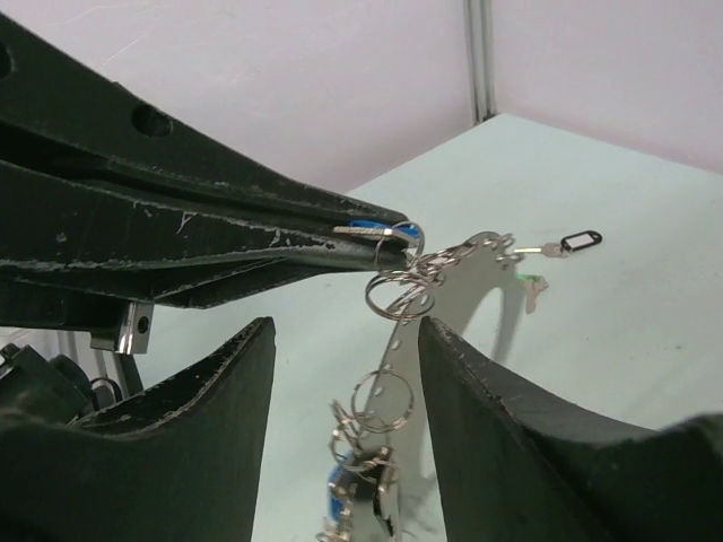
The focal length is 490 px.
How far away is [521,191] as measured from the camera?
2.177 ft

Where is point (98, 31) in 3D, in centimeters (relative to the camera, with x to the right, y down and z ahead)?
(-30.7, -28.1, 55.6)

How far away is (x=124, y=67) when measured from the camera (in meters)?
0.586

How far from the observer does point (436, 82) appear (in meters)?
0.835

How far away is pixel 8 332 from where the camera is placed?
367mm

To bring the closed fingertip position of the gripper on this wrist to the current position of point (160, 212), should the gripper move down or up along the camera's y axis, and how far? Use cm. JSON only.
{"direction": "up", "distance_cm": 3.1}

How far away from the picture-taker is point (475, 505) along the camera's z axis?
8.5 cm

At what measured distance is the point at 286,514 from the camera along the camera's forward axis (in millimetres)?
386

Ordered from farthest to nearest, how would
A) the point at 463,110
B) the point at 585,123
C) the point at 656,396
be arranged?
the point at 463,110 > the point at 585,123 > the point at 656,396

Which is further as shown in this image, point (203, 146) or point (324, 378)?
point (324, 378)

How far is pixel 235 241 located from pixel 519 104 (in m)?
0.814

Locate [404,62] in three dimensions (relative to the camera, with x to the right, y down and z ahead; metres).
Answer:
(0.070, -0.337, 0.786)

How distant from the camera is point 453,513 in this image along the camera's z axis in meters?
0.102

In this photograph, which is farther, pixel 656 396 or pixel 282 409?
pixel 282 409

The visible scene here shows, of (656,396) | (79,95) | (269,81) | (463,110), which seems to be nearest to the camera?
(79,95)

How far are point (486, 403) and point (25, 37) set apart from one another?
0.363 feet

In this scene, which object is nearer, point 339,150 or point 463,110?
point 339,150

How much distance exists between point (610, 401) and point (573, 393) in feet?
0.093

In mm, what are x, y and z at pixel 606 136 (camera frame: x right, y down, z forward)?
(356, -197, 715)

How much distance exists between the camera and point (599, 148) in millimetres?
703

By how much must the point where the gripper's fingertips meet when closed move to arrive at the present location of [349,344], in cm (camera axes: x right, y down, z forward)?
(-0.8, 6.0, 36.4)

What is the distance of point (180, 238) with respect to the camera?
0.116m

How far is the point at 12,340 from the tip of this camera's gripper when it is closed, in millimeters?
347

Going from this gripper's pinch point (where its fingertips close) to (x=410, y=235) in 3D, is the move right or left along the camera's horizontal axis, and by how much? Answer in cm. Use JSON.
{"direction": "right", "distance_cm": 1.9}

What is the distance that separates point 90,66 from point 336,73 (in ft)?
1.095

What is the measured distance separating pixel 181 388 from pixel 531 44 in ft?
2.663

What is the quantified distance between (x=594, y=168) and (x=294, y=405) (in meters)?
0.508
